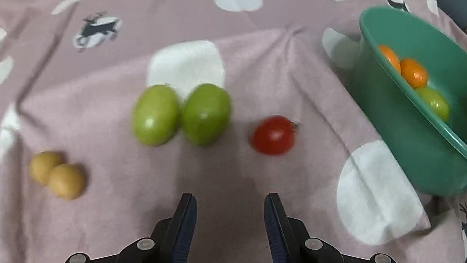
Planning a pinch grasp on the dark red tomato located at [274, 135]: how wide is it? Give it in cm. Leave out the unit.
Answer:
2.9
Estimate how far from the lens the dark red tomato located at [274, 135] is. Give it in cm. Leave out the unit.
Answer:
15.6
